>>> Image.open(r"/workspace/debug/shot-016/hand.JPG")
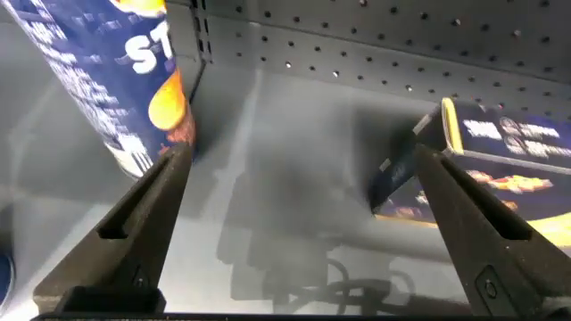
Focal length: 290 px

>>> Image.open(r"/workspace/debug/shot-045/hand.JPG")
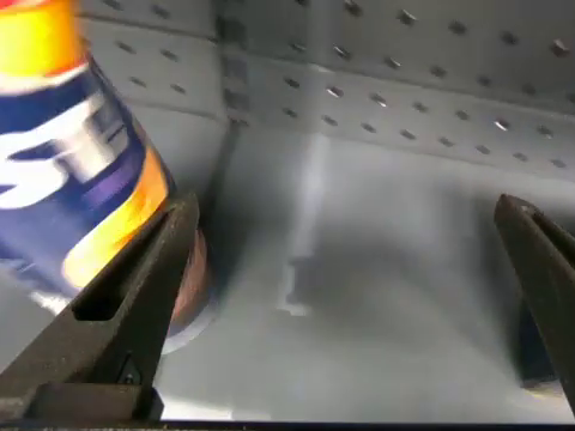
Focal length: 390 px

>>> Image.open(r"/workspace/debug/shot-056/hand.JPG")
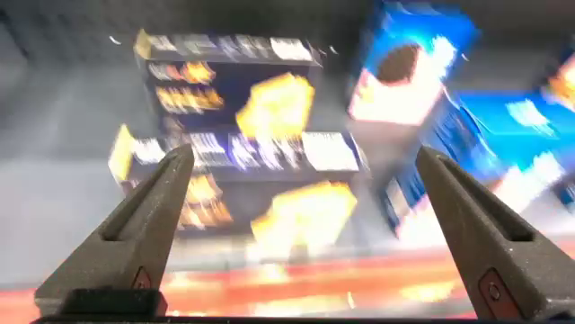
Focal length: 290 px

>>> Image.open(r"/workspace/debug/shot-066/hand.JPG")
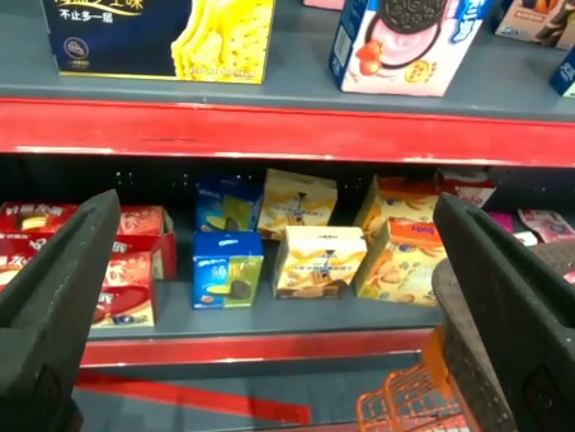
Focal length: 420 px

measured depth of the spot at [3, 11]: 32.4 centimeters
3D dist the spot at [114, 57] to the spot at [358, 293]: 51.8 centimeters
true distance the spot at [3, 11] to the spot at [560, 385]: 42.8 centimeters
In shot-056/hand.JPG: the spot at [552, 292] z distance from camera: 6.2 centimeters
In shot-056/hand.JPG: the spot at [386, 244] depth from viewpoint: 28.7 centimeters
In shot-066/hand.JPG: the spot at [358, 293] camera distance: 67.5 centimeters
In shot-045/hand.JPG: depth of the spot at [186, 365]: 19.1 centimeters
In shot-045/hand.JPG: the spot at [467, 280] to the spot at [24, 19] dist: 21.0 centimeters
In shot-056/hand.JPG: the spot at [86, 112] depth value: 34.4 centimeters
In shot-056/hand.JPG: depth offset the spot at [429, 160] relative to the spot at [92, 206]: -15.7 centimeters
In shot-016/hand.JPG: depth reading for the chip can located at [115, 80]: 13.1 centimeters
